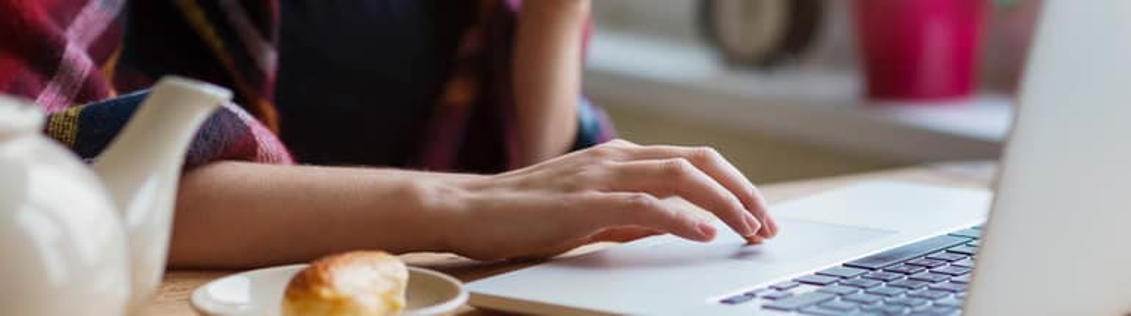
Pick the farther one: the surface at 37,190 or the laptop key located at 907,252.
The laptop key located at 907,252
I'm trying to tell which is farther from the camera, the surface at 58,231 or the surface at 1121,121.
The surface at 1121,121
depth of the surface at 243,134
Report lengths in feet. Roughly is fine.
5 ft
